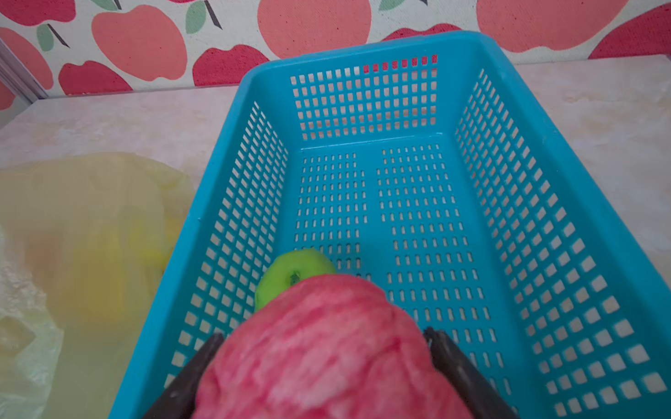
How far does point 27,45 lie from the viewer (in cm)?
57.3

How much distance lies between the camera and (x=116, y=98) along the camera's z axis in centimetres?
57.2

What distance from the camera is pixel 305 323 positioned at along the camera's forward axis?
7.3 cm

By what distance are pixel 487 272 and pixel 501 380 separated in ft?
0.245

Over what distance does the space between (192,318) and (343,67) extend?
26.7 cm

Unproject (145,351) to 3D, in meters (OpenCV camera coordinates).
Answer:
(-0.102, 0.070, 0.170)

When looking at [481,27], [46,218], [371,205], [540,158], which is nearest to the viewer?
[46,218]

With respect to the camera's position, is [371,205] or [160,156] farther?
[160,156]

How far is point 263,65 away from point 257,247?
0.631 feet

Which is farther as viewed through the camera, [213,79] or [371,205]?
[213,79]

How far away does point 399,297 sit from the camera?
27.3cm

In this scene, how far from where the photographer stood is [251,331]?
0.076 meters

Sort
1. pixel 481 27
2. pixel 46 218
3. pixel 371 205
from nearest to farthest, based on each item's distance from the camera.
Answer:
pixel 46 218 → pixel 371 205 → pixel 481 27

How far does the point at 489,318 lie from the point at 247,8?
0.512m

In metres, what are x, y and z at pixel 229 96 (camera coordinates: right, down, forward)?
(-0.183, -0.186, 0.509)

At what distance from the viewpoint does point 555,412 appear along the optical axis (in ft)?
0.669

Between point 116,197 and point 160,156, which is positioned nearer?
point 116,197

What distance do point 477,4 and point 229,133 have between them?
0.394 m

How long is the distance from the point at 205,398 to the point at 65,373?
15.4cm

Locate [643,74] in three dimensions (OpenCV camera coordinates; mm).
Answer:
(388, -161, 382)

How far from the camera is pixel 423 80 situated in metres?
0.333

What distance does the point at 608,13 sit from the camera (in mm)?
403

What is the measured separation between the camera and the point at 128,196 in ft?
0.781
